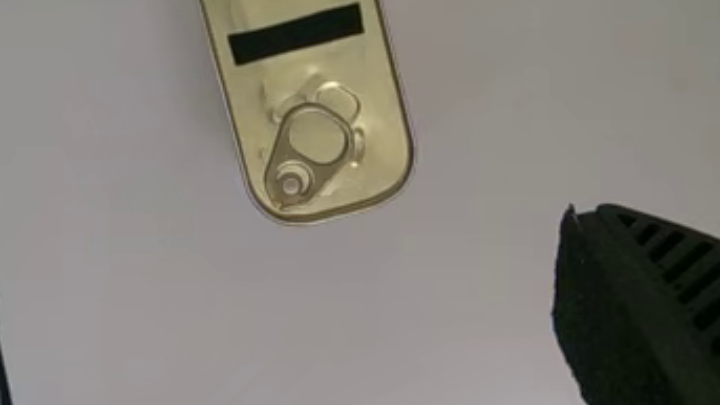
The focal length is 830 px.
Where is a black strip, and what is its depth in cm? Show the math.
Location: (334, 24)
Opposite edges: (231, 51), (361, 17)
Span in the image = √((361 − 231)² + (51 − 17)²) = 134 px
True span ≈ 4.3 cm
Distance from the camera = focal length × true span / span in the image = 830 × 4.3 / 134 = 26.6 cm
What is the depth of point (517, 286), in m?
0.327
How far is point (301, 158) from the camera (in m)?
0.263
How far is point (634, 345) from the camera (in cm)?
8.9
